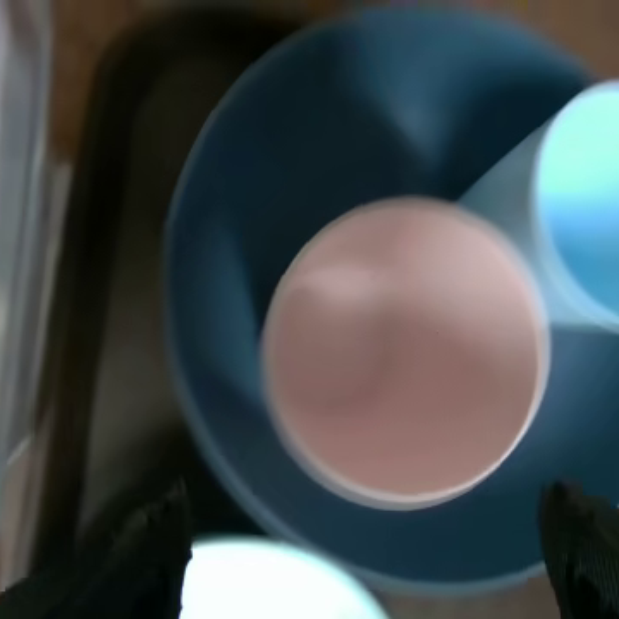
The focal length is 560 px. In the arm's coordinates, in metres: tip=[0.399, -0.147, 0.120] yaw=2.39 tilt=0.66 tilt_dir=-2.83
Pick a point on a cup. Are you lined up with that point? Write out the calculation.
Cup: pixel (606, 196)
Where the gripper would land if it went straight down: (304, 471)
Offset right in the image ~ 0.115 m
Offset up in the image ~ 0.087 m
Image right, in the arm's axes = (cos(yaw), sin(yaw)) = (cos(2.39), sin(2.39)) = (-0.731, 0.683)
Image up, in the arm's axes = (-sin(yaw), cos(yaw)) = (-0.683, -0.731)
Move = offset right * image right + offset up * image up = 0.115 * (-0.731, 0.683) + 0.087 * (-0.683, -0.731) = (-0.143, 0.015) m
New position = tip + move = (0.399, -0.147) + (-0.143, 0.015) = (0.256, -0.132) m
Length of the move = sqrt((-0.143)**2 + 0.015**2) = 0.144 m
Lined up (within 0.02 m)? 0.144 >= 0.02, so no
